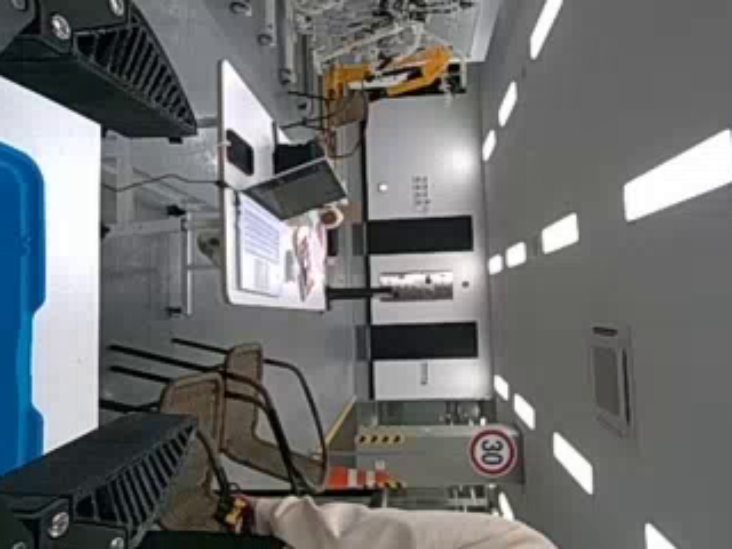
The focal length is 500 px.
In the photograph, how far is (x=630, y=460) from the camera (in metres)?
3.770

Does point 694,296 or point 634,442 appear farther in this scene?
point 634,442

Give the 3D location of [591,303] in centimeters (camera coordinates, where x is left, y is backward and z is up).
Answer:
(-204.7, -444.8, -26.0)

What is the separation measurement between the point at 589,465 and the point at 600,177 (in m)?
2.689

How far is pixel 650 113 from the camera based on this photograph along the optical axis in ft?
10.542

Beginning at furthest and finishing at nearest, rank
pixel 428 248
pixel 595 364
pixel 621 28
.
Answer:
pixel 428 248, pixel 595 364, pixel 621 28

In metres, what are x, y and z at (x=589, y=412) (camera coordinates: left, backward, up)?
(-2.112, -4.635, -1.312)

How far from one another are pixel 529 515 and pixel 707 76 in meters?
6.484

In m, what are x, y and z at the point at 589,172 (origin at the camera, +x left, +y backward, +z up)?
(-1.995, -4.372, 0.911)

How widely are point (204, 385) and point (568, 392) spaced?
453.2cm

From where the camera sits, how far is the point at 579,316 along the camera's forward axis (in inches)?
188.35

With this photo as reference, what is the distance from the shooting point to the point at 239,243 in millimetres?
1213

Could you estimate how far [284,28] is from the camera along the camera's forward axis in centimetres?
437.8

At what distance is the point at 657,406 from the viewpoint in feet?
10.837

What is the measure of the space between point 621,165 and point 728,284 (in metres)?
1.495

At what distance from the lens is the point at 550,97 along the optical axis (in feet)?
17.482

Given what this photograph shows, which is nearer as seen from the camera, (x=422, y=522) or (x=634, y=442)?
(x=422, y=522)

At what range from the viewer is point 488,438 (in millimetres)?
4702

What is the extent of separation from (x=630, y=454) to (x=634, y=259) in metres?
1.512

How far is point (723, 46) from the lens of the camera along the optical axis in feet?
8.013

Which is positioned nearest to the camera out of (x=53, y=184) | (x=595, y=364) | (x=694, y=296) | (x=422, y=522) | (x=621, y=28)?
(x=53, y=184)

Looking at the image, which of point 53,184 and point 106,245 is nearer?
point 53,184

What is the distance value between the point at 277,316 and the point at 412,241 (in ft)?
13.954
